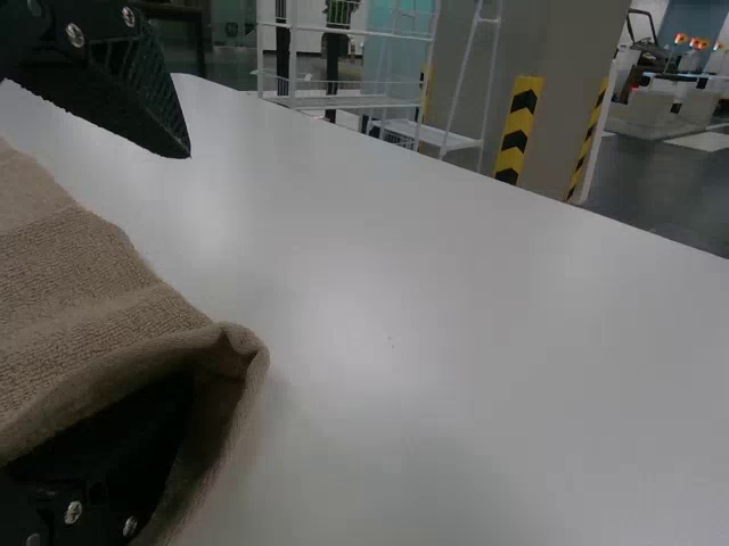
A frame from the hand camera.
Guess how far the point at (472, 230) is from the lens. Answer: Approximately 14.4 in.
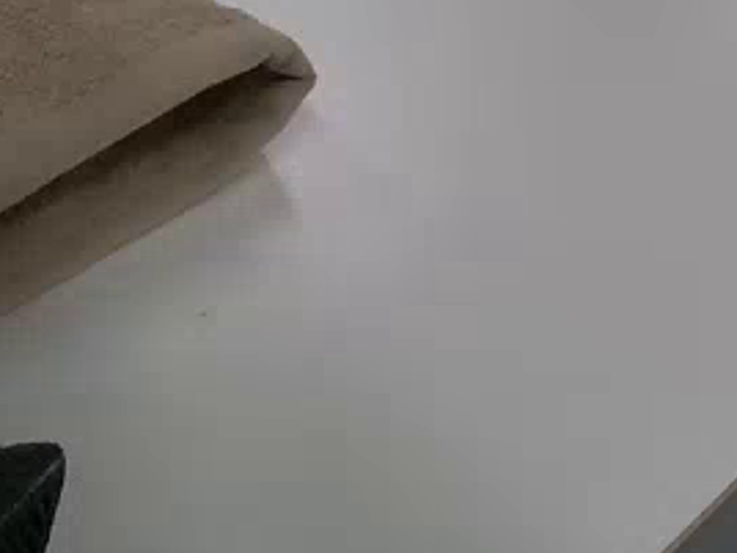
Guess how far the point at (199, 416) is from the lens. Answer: Approximately 8.8 in.
